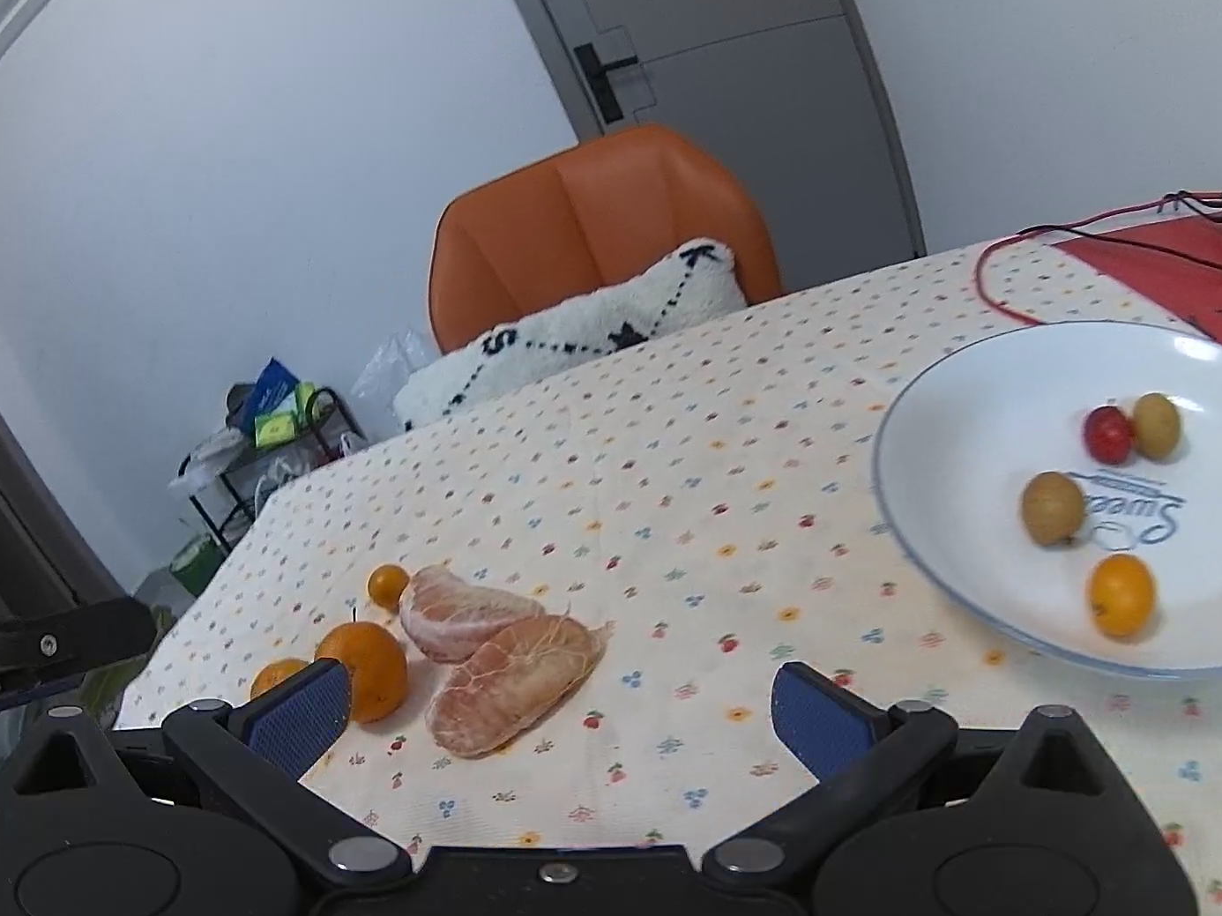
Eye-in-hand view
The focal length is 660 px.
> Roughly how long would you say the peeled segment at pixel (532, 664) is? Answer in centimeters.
I make the peeled segment at pixel (532, 664) about 7.2 centimeters.
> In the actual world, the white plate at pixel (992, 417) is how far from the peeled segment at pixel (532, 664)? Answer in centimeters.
Straight line: 22.1 centimeters.
